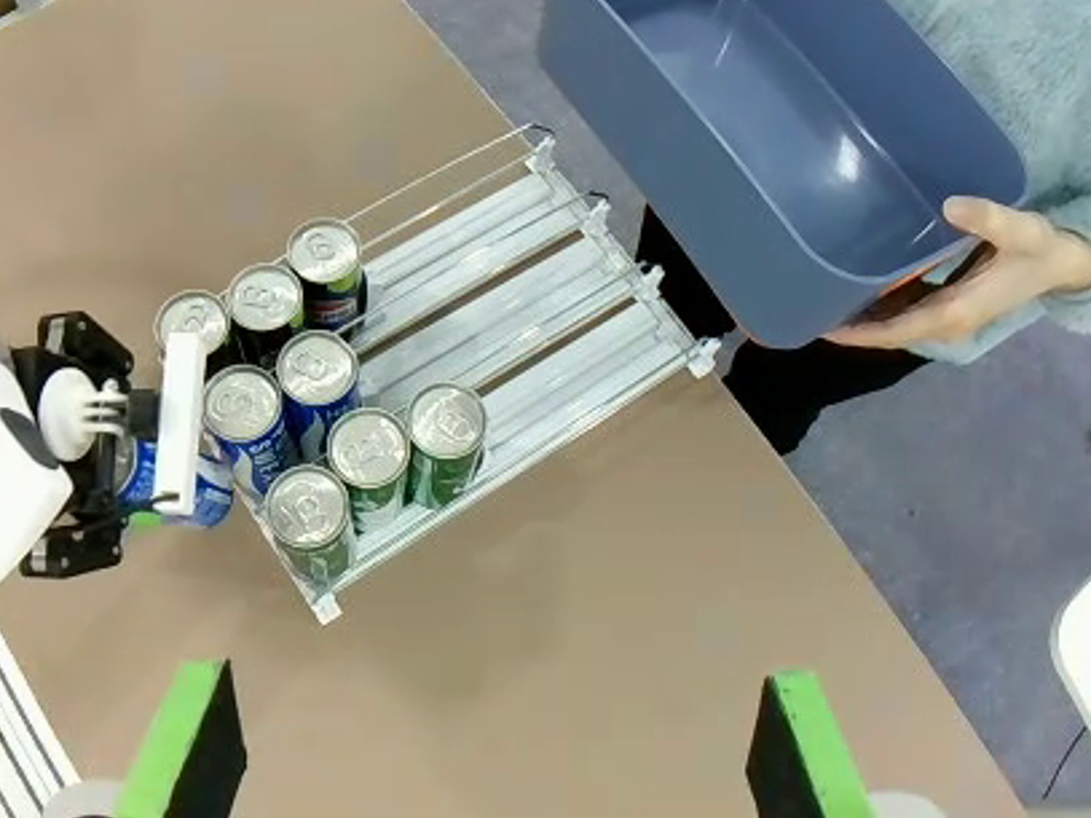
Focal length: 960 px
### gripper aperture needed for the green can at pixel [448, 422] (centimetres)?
Around 4.3 cm.

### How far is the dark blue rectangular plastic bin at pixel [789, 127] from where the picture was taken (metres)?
Around 0.608 m.

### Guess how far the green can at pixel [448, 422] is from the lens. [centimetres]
Around 60.4 cm.

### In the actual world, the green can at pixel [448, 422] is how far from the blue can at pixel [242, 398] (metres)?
Around 0.131 m.

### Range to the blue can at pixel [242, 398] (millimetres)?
Around 595 mm.

